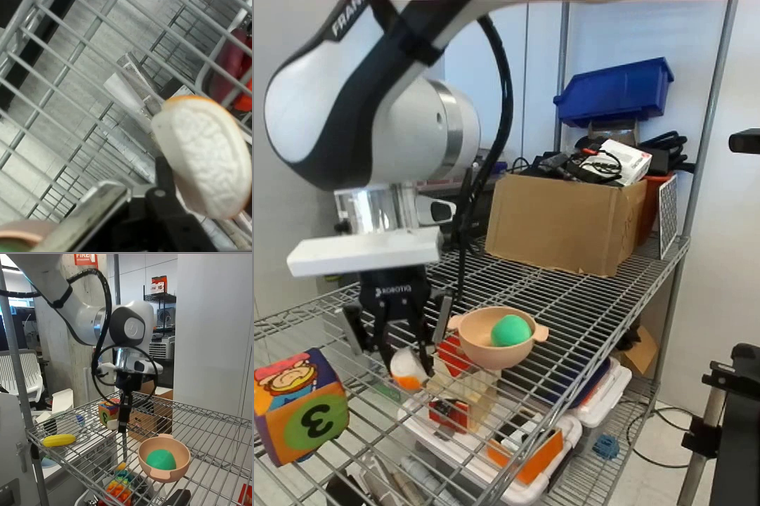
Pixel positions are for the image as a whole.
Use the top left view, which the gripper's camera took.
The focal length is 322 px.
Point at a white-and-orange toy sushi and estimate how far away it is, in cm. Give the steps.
Pixel: (207, 158)
Edges: (179, 95), (235, 216)
Span in the image = sqrt((235 - 179)**2 + (216 - 95)**2) = 133 px
Physical span ~ 6.2 cm
Distance from the camera = focal length * physical span / span in the image = 322 * 6.2 / 133 = 15.0 cm
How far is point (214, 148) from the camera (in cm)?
14.6
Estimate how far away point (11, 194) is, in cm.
105.4
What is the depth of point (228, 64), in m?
0.56
